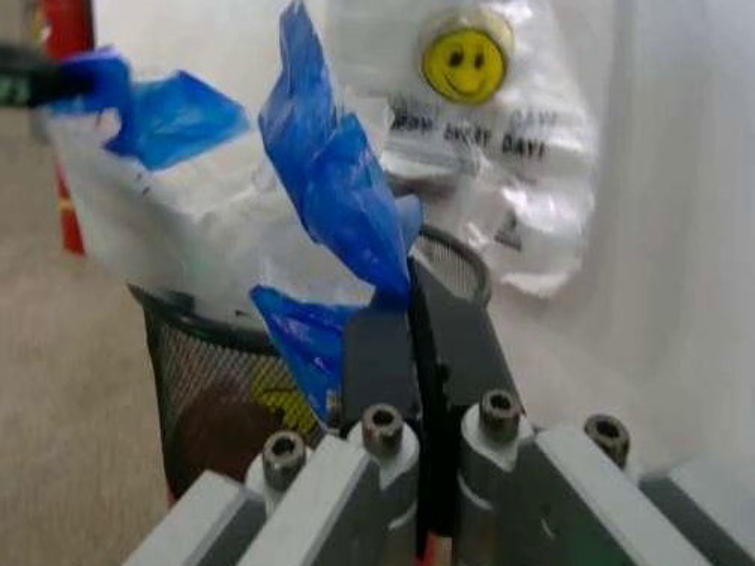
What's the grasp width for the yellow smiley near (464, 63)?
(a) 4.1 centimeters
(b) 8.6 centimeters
(b)
